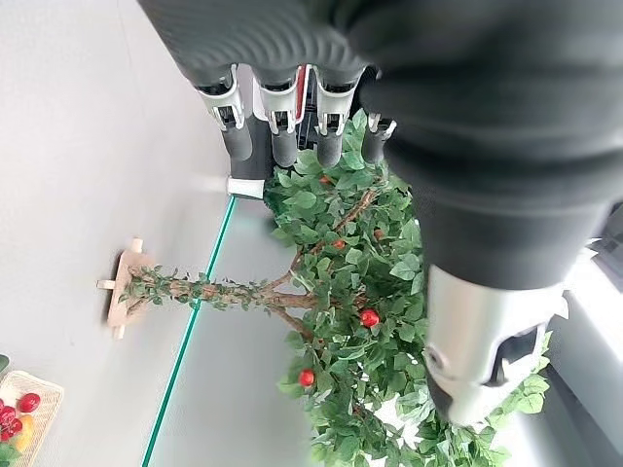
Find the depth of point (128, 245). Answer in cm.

63.0 cm.

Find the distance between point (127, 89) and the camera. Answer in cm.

57.2 cm.

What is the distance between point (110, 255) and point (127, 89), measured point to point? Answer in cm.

31.2 cm.

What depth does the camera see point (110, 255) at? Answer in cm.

57.0 cm.

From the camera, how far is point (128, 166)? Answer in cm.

60.4 cm.

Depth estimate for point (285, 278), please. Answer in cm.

65.0 cm.

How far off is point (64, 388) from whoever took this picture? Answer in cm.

47.5 cm.

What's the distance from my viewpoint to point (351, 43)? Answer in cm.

6.5 cm.

